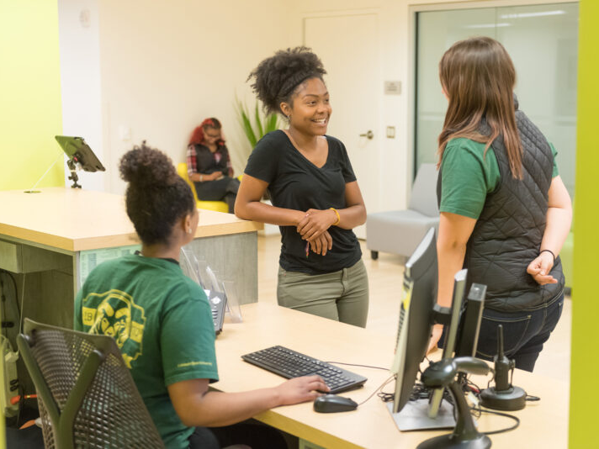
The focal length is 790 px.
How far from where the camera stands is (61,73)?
767 centimetres

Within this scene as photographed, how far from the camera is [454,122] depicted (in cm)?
215

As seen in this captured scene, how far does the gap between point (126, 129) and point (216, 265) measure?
16.3 ft

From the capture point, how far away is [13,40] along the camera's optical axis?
4344 mm

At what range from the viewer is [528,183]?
211 centimetres

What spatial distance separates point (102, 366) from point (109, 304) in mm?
187

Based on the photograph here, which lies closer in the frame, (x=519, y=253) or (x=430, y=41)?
(x=519, y=253)

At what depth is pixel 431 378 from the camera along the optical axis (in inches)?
61.2

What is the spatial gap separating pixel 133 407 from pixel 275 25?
753 cm

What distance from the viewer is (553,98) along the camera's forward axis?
22.1ft

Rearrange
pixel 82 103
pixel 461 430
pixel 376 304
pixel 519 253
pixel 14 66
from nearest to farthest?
pixel 461 430, pixel 519 253, pixel 14 66, pixel 376 304, pixel 82 103

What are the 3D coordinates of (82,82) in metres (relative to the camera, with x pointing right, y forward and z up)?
(-2.09, 7.58, 1.36)

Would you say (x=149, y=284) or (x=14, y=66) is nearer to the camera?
(x=149, y=284)

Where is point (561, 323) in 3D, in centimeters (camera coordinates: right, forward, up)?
(177, 529, -67)

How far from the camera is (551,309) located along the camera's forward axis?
217 cm

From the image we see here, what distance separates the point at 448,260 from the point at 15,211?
205cm

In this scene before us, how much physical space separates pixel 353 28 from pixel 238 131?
5.40 ft

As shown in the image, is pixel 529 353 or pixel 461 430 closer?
pixel 461 430

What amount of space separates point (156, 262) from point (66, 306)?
1965 millimetres

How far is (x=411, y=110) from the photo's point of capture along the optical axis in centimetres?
778

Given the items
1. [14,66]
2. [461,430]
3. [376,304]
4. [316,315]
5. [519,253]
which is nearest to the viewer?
[461,430]

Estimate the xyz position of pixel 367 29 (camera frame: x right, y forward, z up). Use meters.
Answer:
(0.69, 8.03, 1.99)

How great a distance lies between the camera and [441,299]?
2109 millimetres
